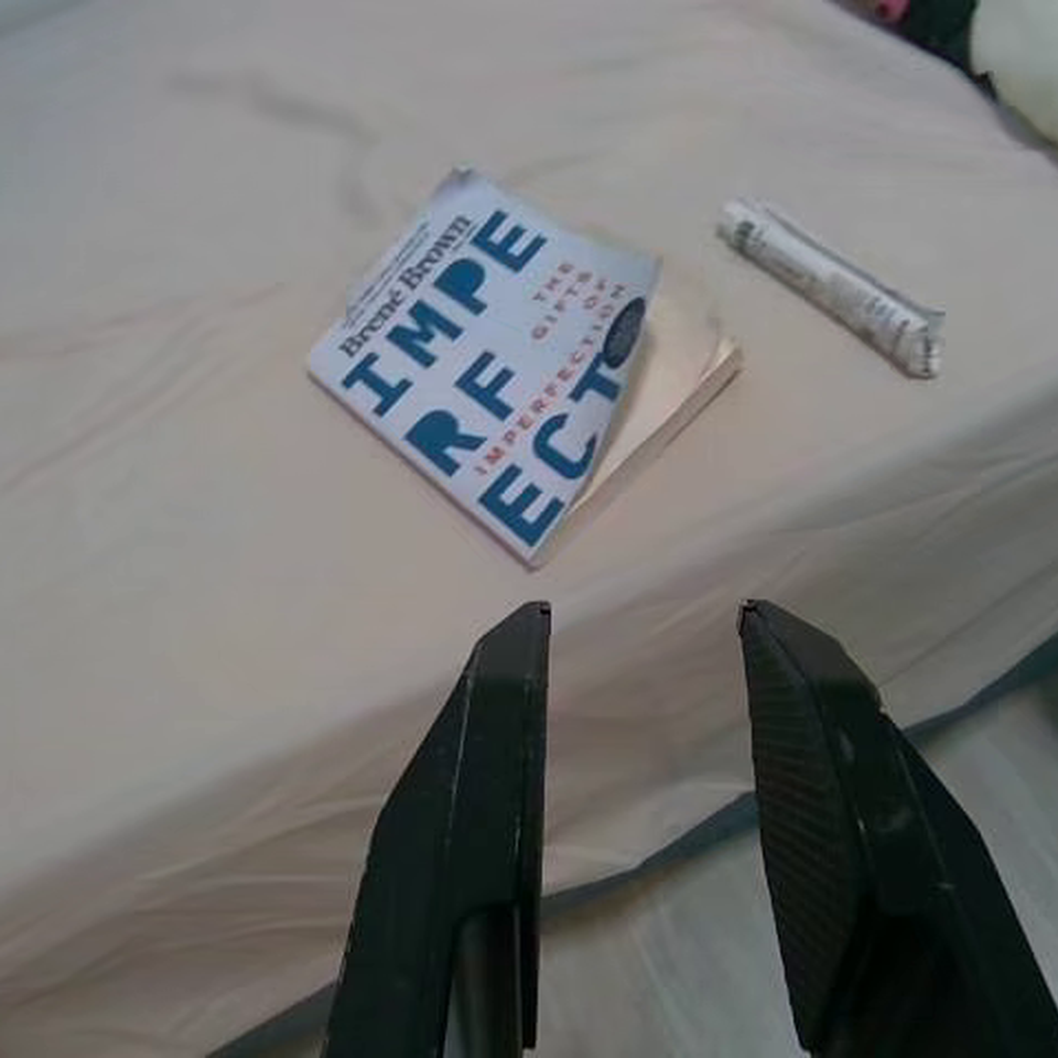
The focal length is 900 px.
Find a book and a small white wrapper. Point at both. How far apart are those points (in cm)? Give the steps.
Book: at (501, 347), depth ≈ 44.0 cm
Small white wrapper: at (893, 325), depth ≈ 42.1 cm
Difference in the image plane ≈ 18.6 cm
Depth difference = 44.0 - 42.1 = 1.9 cm
Straight-line distance = √(difference in the image plane² + depth difference²) = √(18.6² + 1.9²) = 18.7 cm
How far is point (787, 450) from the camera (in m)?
0.405
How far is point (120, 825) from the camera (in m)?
0.380
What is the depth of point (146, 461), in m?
0.483
